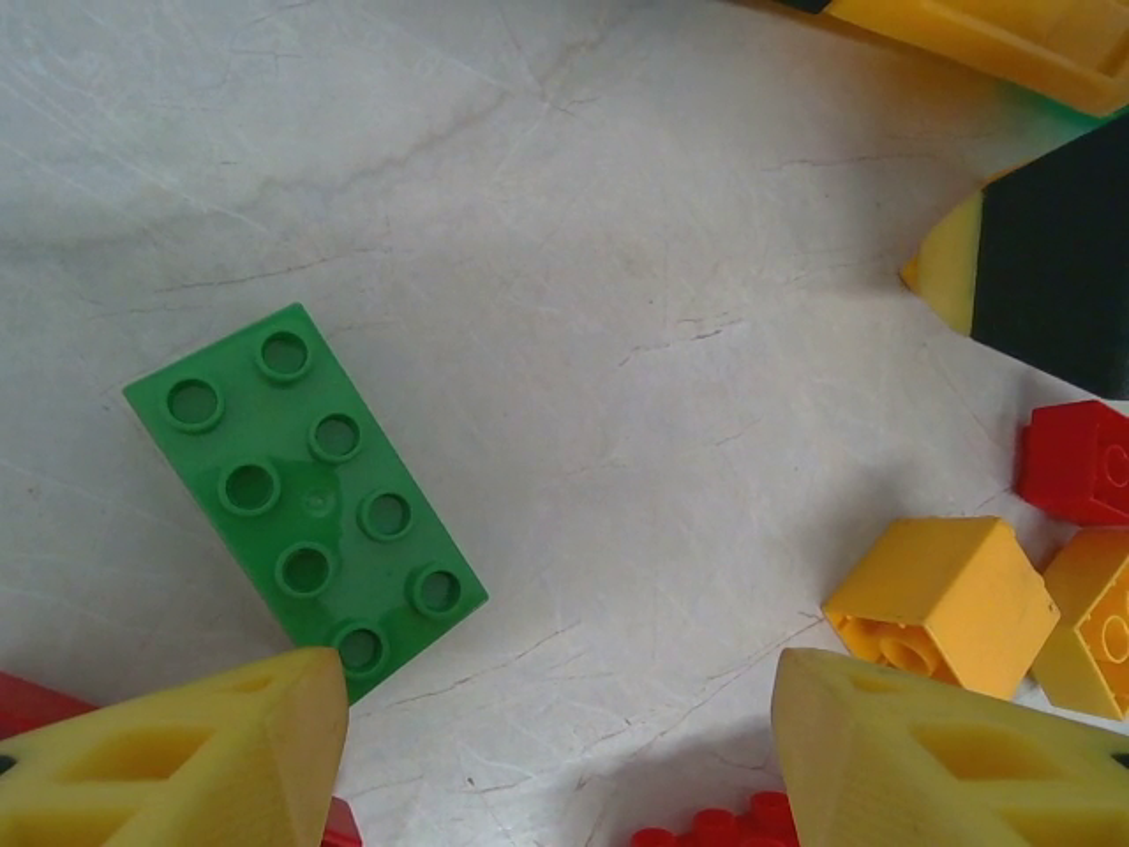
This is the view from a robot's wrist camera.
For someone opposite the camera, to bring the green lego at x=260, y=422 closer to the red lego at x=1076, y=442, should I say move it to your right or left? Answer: left
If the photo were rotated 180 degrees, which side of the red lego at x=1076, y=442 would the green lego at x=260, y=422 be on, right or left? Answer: right
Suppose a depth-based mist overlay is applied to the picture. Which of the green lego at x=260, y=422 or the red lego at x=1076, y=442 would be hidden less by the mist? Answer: the green lego
